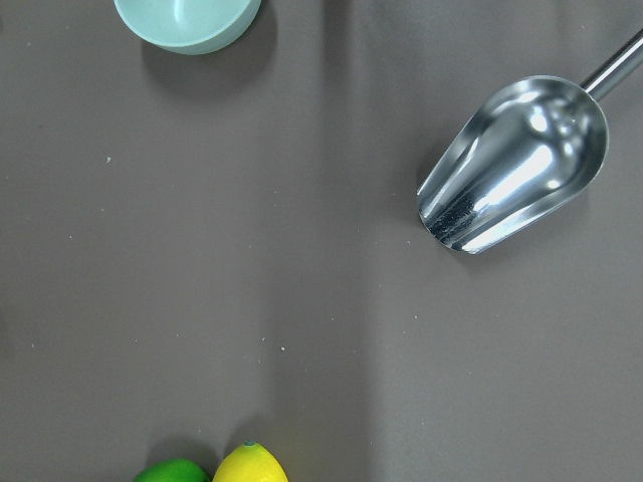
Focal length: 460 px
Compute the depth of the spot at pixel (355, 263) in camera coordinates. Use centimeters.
Seen from the camera, the spot at pixel (355, 263) lies at a depth of 40.1 centimeters.

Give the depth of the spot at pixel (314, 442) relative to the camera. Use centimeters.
From where the picture was taken, the spot at pixel (314, 442) is about 39.8 centimeters away.

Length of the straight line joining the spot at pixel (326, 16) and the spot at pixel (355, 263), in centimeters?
In the real scene, the spot at pixel (326, 16) and the spot at pixel (355, 263) are separated by 22.5 centimeters, point to point.

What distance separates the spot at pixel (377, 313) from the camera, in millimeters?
Looking through the camera, the spot at pixel (377, 313) is about 395 millimeters away.

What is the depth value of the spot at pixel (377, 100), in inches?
The distance between the lens and the spot at pixel (377, 100) is 16.0 inches.

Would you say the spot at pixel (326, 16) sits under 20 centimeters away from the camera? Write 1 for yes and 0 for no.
0

